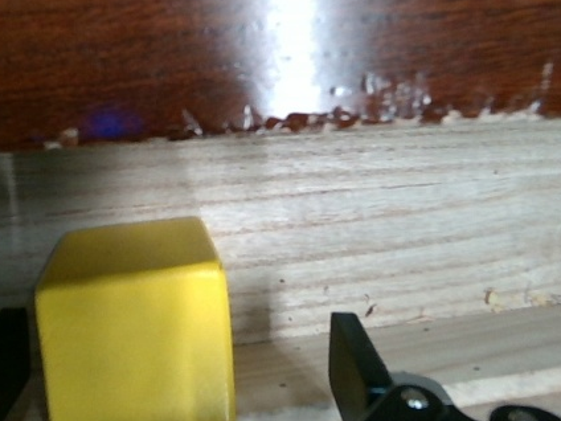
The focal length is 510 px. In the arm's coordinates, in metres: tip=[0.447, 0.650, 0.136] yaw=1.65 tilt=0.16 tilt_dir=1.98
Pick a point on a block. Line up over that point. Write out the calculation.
Block: pixel (130, 295)
Where the gripper would land: (184, 324)
Error right in the image ≈ -0.016 m
Error up in the image ≈ 0.022 m
Image right, in the arm's axes = (cos(yaw), sin(yaw)) = (cos(1.65), sin(1.65)) = (-0.079, 0.997)
Image up, in the arm's axes = (-sin(yaw), cos(yaw)) = (-0.997, -0.079)
Move = error right × image right + error up × image up = -0.016 × (-0.079, 0.997) + 0.022 × (-0.997, -0.079) = (-0.021, -0.018) m
Target = tip + move = (0.447, 0.650) + (-0.021, -0.018) = (0.426, 0.632) m
Length of the move = √((-0.021)² + (-0.018)²) = 0.028 m
Lined up before the move (within 0.02 m)? 0.028 ≥ 0.02, so no
